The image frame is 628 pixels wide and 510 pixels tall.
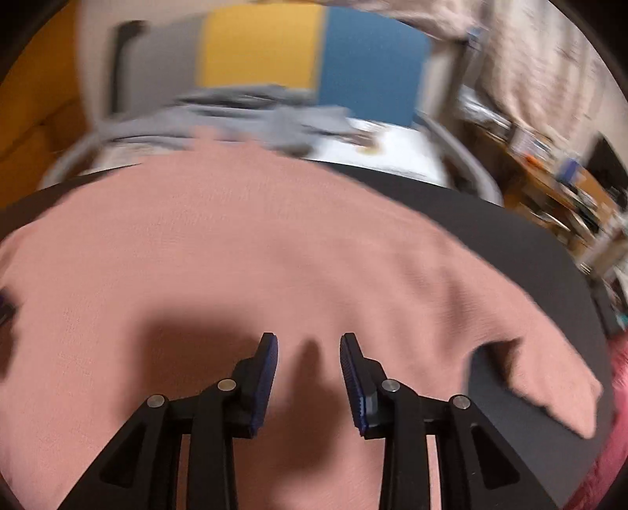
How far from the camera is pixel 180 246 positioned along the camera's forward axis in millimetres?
178

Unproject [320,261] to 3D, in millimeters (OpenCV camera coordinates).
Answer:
(9, -9, 185)

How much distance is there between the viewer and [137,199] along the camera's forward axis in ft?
0.673

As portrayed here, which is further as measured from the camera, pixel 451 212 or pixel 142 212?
pixel 451 212

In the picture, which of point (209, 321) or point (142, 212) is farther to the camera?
point (142, 212)

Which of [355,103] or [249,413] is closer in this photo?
[249,413]

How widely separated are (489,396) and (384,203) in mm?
217

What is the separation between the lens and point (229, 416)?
0.218 feet

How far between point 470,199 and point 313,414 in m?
0.377

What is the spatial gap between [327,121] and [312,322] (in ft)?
1.846

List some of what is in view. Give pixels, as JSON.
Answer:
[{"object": "dark table", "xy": [530, 251]}]

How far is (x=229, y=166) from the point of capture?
9.76 inches

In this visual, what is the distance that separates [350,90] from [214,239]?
2.403 feet

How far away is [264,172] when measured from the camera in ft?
0.810

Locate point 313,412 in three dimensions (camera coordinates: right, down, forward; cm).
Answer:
(0.3, 7.9, 12.1)

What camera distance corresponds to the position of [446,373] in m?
0.139

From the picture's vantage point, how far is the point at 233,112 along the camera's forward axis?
1.757 ft

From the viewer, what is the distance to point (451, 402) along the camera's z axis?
2.53 inches
